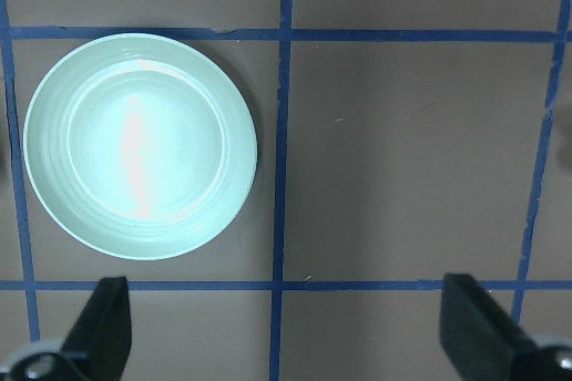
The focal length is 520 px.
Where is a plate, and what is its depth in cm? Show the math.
Pixel: (141, 133)
Edges: (56, 63), (222, 229)
Size in pixels = √((222 − 56)² + (229 − 63)²) = 235 px
Physical size ≈ 19.8 cm
Depth = focal length × physical size / size in pixels = 520 × 19.8 / 235 = 43.8 cm
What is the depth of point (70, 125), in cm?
45.3
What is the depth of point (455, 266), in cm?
50.1
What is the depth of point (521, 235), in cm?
49.4
